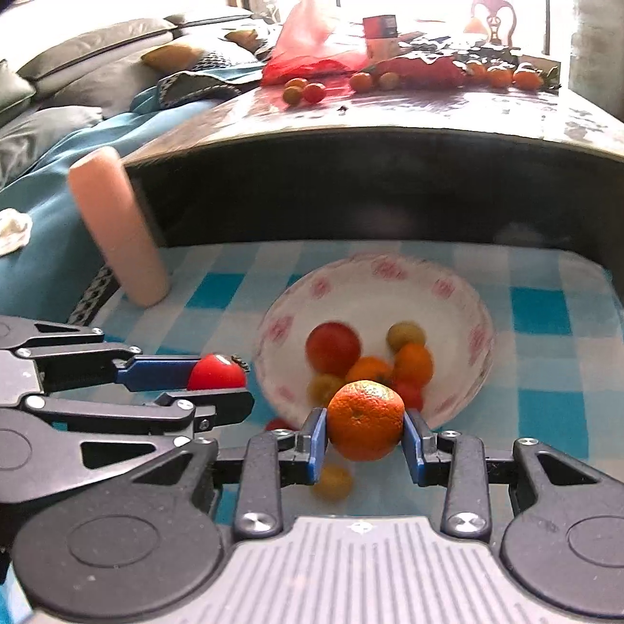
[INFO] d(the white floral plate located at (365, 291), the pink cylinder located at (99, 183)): 27.8 cm.
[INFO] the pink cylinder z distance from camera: 24.6 cm.
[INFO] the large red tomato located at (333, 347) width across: 3.9 cm.
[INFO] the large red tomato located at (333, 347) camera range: 24.9 cm.
